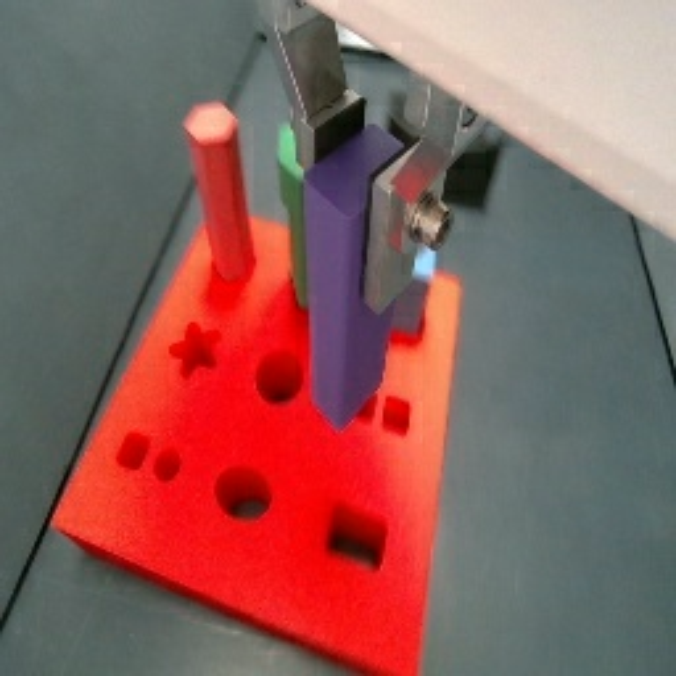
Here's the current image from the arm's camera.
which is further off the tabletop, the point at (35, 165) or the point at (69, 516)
The point at (35, 165).
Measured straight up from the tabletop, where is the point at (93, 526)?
4.9cm.
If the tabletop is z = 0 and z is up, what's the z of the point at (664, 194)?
27.4cm.
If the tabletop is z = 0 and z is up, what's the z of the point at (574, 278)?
0.0cm.
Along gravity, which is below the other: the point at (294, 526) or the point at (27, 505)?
The point at (27, 505).
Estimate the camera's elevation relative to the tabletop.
31.0cm.
